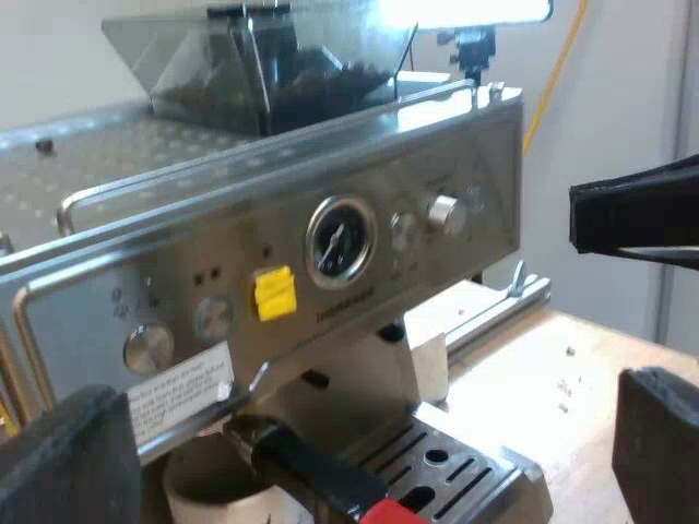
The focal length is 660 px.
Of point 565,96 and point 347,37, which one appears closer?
point 347,37

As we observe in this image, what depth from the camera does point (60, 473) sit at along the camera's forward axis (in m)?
0.096

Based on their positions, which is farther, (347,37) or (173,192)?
(347,37)

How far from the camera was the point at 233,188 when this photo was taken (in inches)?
10.63

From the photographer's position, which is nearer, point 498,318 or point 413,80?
point 413,80

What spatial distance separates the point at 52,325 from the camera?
0.229 meters

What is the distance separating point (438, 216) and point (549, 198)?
39.75 inches

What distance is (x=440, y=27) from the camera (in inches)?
45.03

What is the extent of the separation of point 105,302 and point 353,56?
0.671 ft

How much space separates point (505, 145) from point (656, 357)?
424mm

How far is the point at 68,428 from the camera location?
99 millimetres

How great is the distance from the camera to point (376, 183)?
0.325 meters

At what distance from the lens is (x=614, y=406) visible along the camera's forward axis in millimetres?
639

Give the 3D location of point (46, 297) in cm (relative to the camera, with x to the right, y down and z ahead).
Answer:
(-10.5, 0.6, 22.5)

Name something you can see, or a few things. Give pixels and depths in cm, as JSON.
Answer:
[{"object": "hopper", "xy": [262, 66], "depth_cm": 33.1}, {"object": "machine", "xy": [218, 235], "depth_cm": 26.7}, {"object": "table", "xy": [535, 360], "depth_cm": 72.3}, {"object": "tray", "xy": [453, 465], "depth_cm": 49.5}, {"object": "holder", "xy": [328, 480], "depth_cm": 29.0}]

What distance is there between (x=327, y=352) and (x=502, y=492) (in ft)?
0.708

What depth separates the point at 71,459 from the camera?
9.9 cm

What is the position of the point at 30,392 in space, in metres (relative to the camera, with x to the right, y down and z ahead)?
(-0.113, 0.039, 0.230)
